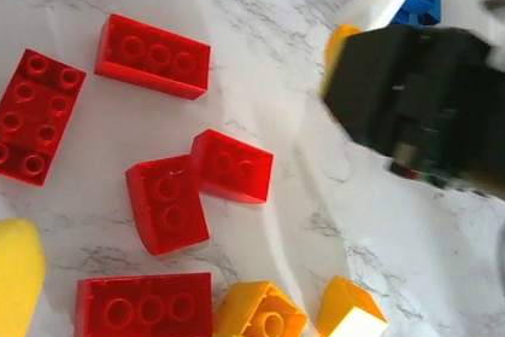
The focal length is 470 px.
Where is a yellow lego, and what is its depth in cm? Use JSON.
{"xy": [258, 324], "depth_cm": 23.7}
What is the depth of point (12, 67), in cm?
24.6
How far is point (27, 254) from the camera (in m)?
0.09
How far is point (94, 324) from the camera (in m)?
0.21
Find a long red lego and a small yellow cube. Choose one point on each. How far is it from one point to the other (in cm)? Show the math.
Long red lego: pixel (19, 143), depth: about 21.9 cm
Small yellow cube: pixel (352, 321), depth: about 28.8 cm
Gap in the image plane: about 20.3 cm
Depth gap = 28.8 - 21.9 = 6.9 cm
Total distance = sqrt(gap in the image plane^2 + depth gap^2) = sqrt(20.3^2 + 6.9^2) = 21.4 cm
